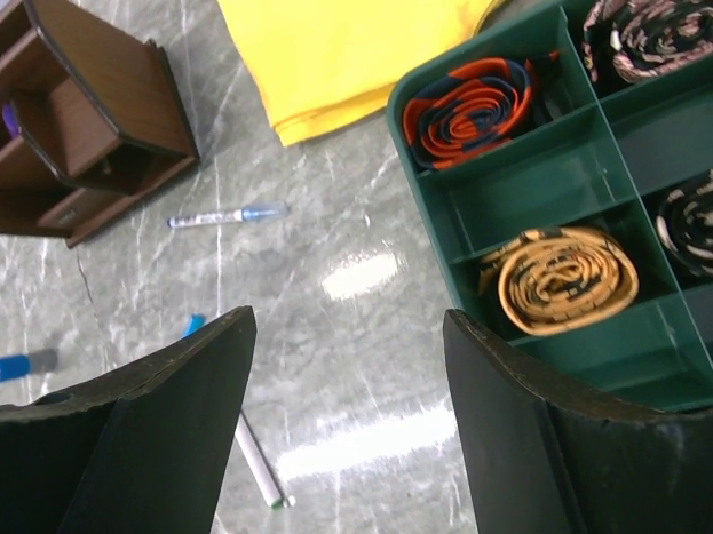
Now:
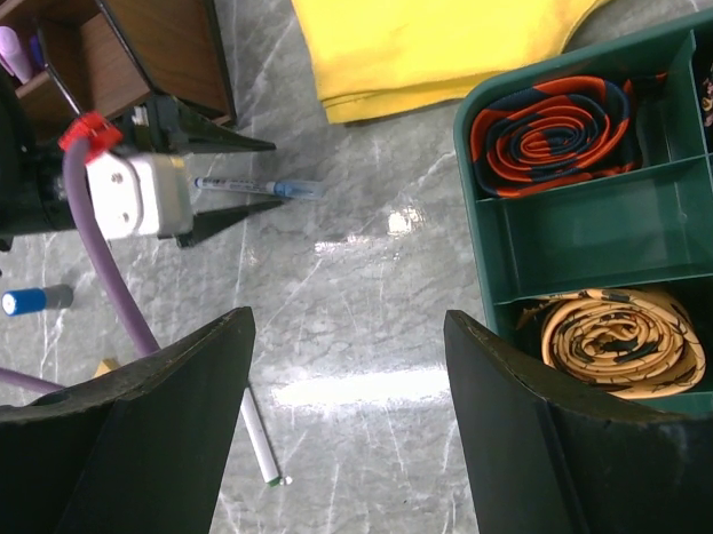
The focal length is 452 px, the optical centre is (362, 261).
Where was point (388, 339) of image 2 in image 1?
[367, 334]
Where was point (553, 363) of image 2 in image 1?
[514, 311]
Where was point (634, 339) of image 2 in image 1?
[580, 276]
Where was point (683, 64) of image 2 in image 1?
[564, 37]
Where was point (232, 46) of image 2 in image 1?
[189, 98]
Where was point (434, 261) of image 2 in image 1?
[396, 252]
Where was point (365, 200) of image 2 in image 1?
[326, 210]
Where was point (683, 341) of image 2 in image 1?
[617, 262]
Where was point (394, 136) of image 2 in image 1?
[343, 148]
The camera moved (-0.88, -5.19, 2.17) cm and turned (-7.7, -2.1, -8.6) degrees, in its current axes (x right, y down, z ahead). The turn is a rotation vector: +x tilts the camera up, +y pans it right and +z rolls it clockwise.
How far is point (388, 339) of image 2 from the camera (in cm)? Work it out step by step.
In image 1: (367, 334)
Lens distortion: small
Without the rotation = (367, 334) rotated by (7.7, 2.1, 8.6) degrees = (377, 274)
Parallax in y = 274 - 339 = -65 px
Pixels from centre = 274 - 261 = 13 px
Depth = (focal length × move down - pixels from centre × move ahead) / parallax = (452 × (-5.19) - 13 × 2.17) / (-65) = (-2345.88 - 28.21) / (-65) = -2374.09 / (-65) = 36.5 cm
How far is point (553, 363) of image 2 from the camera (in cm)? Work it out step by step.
In image 1: (514, 311)
Lens distortion: small
Without the rotation = (514, 311) rotated by (7.7, 2.1, 8.6) degrees = (526, 274)
Parallax in y = 274 - 363 = -89 px
Pixels from centre = 274 - 261 = 13 px
Depth = (focal length × move down - pixels from centre × move ahead) / parallax = (452 × (-5.19) - 13 × 2.17) / (-89) = (-2345.88 - 28.21) / (-89) = -2374.09 / (-89) = 26.7 cm
